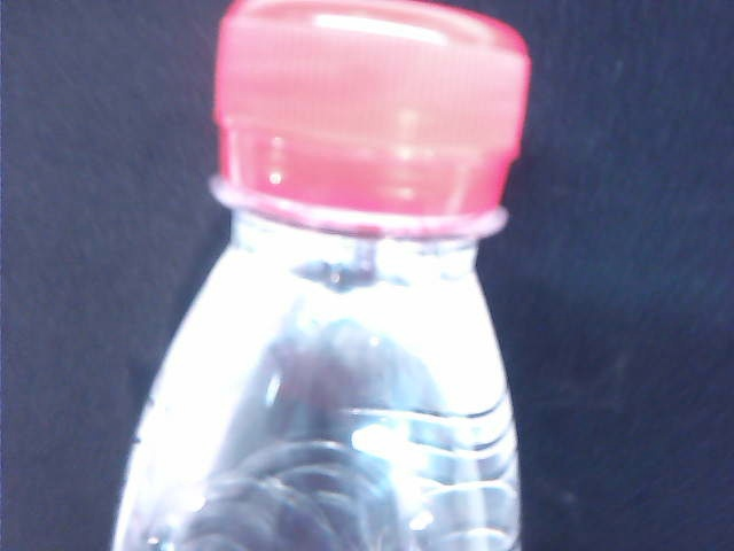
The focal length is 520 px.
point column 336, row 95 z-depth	9 cm
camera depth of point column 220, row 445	12 cm
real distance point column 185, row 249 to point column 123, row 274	2 cm
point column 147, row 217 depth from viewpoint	11 cm
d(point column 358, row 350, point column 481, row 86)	6 cm
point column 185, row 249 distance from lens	11 cm
